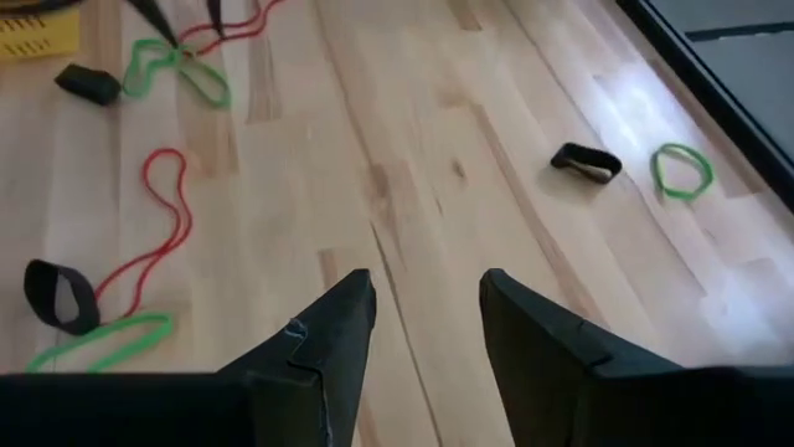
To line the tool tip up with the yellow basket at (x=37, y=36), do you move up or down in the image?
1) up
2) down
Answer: 1
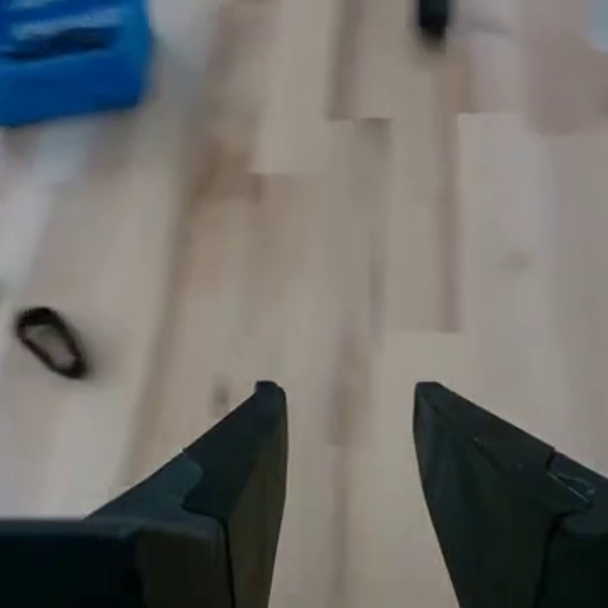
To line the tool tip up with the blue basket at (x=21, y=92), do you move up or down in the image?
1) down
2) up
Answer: 2
